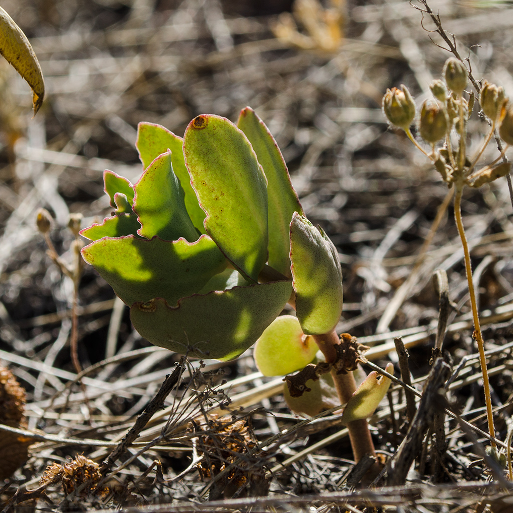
What depth would a depth sensor at the camera report for the green fleshy leaf @ [275, 189]?
331mm
the leaf rosette how wide
88mm
Measure the green fleshy leaf @ [275, 189] for me, longest side.
68mm
Give me the range from the camera to the leaf rosette.
315mm
